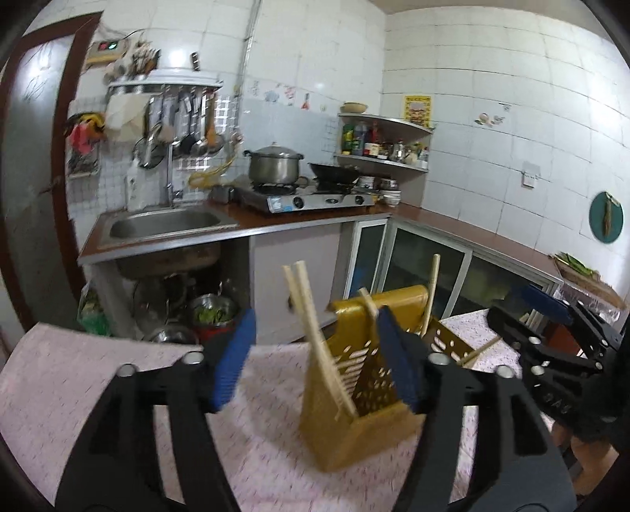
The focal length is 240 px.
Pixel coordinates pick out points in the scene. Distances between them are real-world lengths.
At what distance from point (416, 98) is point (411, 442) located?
2194 millimetres

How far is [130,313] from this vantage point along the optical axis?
1055 mm

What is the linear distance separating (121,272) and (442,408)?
0.95 m

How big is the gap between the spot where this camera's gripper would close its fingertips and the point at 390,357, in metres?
0.05

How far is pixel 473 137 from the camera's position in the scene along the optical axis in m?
1.37

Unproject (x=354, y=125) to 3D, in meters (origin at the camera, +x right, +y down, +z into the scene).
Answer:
(0.299, -0.953, 1.657)

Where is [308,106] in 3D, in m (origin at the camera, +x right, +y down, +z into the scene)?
(-0.042, -0.986, 1.457)

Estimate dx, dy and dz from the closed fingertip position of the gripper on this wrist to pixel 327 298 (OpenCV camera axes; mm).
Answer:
(79, 253, 1312)

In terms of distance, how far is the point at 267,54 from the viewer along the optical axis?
110.8cm

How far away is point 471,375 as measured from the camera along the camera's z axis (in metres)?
0.07

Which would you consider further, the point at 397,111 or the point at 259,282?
the point at 397,111

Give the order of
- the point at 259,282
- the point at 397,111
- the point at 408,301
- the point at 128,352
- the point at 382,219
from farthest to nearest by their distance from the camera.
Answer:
the point at 397,111 → the point at 382,219 → the point at 259,282 → the point at 128,352 → the point at 408,301

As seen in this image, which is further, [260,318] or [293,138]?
[293,138]

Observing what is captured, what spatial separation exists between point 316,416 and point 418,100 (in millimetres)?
2183

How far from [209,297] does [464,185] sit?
1826mm

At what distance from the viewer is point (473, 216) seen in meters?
1.52

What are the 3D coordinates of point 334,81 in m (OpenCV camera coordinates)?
(0.151, -1.269, 1.500)

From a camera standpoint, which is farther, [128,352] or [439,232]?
[439,232]

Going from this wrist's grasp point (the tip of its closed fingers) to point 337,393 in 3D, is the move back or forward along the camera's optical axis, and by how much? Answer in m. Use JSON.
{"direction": "forward", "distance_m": 0.020}

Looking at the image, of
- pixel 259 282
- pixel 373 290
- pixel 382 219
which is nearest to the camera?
pixel 259 282

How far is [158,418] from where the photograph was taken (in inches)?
7.35

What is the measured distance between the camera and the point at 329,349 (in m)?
0.19

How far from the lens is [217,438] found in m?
0.19

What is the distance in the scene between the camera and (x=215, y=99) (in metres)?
1.00

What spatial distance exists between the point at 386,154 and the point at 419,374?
1856mm

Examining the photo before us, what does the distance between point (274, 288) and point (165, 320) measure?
59.1 cm

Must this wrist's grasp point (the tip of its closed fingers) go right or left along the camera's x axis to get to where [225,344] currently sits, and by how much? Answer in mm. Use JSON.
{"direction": "left", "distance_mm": 36}
